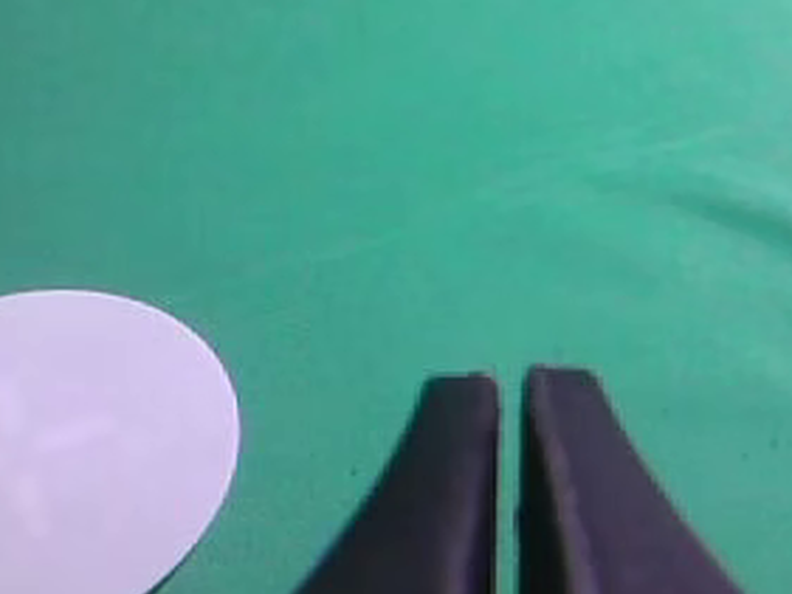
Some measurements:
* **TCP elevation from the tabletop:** 8.2in
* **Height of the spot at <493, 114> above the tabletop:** 0.0in
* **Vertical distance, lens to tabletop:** 12.1in
